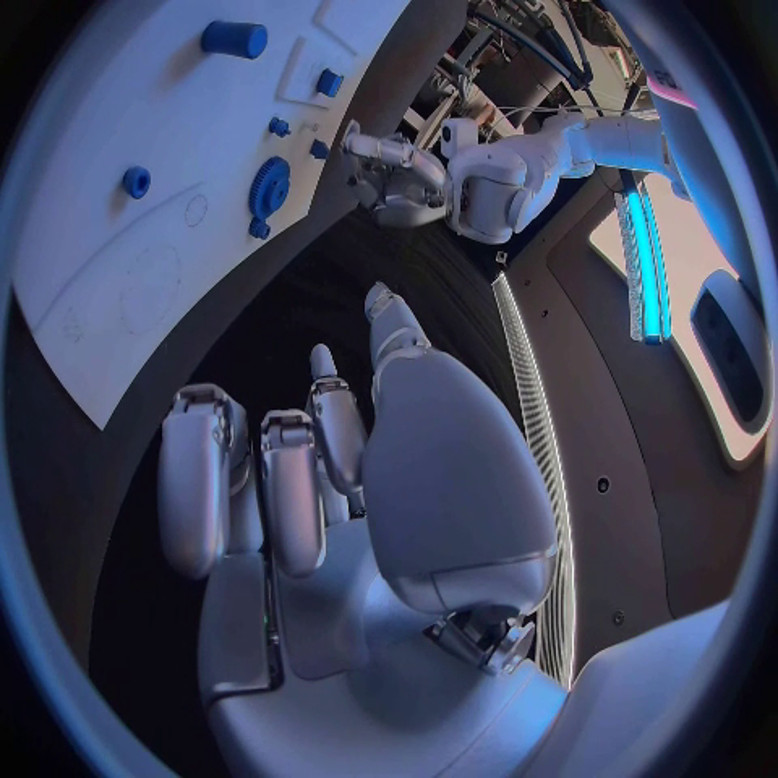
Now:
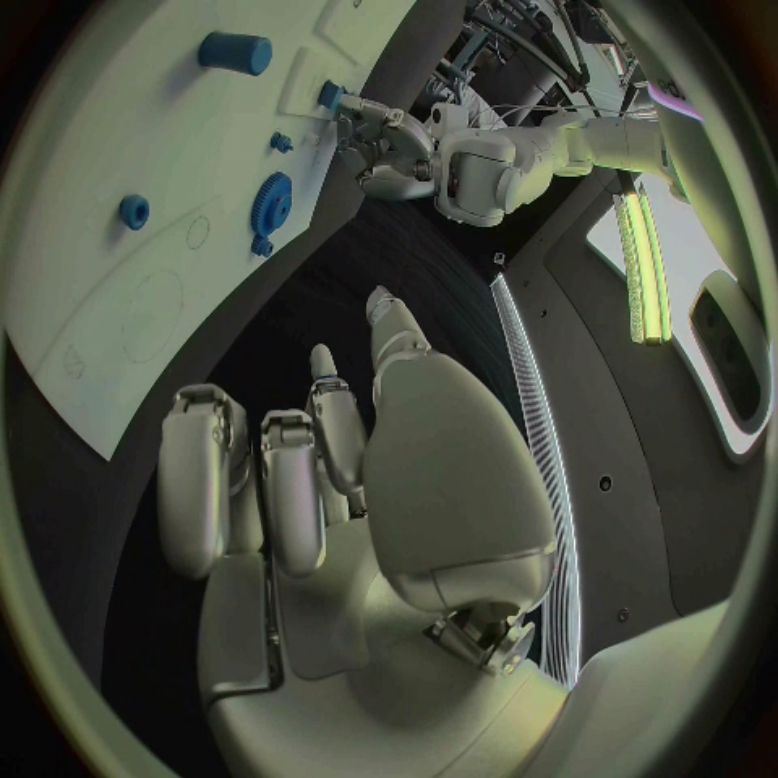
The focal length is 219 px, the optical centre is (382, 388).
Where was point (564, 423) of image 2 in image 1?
[563, 424]
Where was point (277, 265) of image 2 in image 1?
[276, 249]
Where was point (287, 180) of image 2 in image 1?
[285, 165]
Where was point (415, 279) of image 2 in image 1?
[416, 274]
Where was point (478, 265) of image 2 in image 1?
[480, 262]
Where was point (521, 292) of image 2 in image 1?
[522, 291]
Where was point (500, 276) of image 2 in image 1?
[501, 274]
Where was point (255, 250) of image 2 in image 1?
[252, 232]
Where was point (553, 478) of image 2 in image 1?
[553, 481]
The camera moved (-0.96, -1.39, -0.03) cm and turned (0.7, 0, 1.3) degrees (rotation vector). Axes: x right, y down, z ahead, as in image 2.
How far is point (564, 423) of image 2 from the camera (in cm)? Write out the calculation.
Same point in image 1: (563, 424)
Lens distortion: too large to triangulate
Depth ≈ 123.4 cm
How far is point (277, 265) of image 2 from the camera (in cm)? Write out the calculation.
Same point in image 1: (276, 249)
Lens distortion: too large to triangulate
Depth ≈ 32.3 cm
